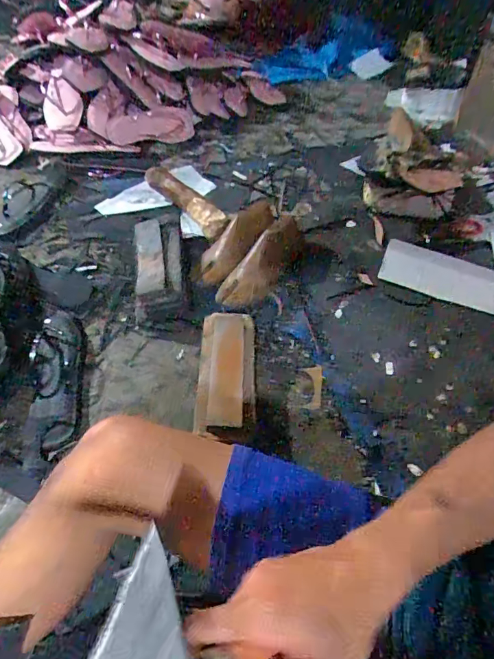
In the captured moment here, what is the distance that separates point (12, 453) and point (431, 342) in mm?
670

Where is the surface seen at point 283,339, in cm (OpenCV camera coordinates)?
(6.5, 1.8, 76.0)

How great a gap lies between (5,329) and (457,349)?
29.32 inches

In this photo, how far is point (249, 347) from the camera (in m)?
0.741

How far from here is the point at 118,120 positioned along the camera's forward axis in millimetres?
1070

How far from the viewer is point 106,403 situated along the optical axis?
0.681 meters

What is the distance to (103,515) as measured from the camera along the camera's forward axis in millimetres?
398

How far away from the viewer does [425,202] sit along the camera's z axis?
2.696 feet

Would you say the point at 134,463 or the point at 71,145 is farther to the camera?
the point at 71,145

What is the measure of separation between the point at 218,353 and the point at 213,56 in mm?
822

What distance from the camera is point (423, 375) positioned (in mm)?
705

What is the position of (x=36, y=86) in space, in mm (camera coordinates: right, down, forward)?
(-522, -600, 1068)

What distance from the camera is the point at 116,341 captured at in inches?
29.89

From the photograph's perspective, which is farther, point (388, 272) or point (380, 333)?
point (388, 272)

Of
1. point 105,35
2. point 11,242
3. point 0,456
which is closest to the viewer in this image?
point 0,456

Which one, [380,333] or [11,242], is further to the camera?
[11,242]

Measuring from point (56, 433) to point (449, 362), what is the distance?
623 millimetres

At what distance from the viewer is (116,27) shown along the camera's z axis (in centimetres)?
104.1

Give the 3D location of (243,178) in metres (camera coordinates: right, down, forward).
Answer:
(-0.009, -0.364, 1.046)

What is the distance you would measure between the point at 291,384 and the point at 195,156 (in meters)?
0.720

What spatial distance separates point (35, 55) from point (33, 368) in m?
0.783

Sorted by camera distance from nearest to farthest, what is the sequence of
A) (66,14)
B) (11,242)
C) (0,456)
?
(0,456), (11,242), (66,14)

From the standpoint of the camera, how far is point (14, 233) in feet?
2.889
